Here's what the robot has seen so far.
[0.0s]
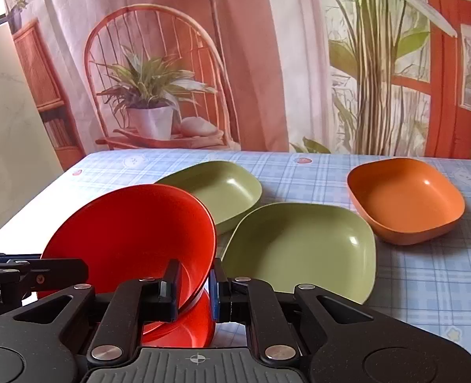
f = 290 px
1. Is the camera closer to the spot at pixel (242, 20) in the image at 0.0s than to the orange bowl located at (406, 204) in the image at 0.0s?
No.
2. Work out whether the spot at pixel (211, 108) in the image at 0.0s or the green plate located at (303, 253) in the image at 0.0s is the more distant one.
I think the spot at pixel (211, 108) in the image at 0.0s.
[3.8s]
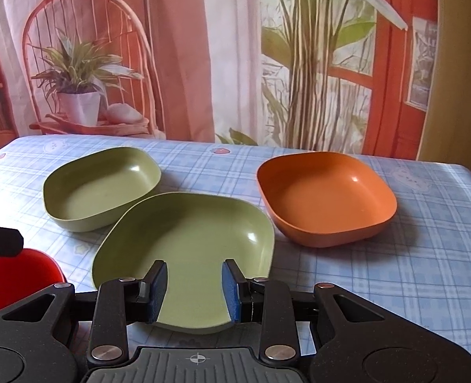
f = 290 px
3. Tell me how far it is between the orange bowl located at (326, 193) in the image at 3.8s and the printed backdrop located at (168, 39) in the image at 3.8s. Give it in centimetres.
I get 38.6 centimetres.
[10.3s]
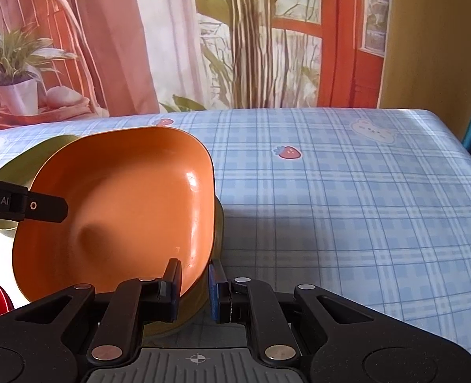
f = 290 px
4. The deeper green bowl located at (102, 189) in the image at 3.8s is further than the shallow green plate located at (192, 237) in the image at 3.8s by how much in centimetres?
Looks like 7.7 centimetres.
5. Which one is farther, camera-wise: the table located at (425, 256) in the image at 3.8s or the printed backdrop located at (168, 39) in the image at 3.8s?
The farther one is the printed backdrop.
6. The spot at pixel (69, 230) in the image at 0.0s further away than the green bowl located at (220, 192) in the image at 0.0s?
No.
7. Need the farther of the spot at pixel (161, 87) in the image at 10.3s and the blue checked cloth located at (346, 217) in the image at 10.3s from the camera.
The spot at pixel (161, 87) in the image at 10.3s is further.
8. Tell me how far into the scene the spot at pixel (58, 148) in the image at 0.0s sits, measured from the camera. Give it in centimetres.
The depth is 93.7 centimetres.
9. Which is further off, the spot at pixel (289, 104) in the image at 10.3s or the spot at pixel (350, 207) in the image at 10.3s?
I think the spot at pixel (289, 104) in the image at 10.3s.
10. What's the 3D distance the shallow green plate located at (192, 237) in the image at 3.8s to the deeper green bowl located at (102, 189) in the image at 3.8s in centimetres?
I'd say 16.1 centimetres.
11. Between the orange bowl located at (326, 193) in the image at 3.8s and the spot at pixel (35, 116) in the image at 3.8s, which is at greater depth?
That would be the spot at pixel (35, 116) in the image at 3.8s.
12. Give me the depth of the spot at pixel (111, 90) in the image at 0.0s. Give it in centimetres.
Its depth is about 69.3 centimetres.
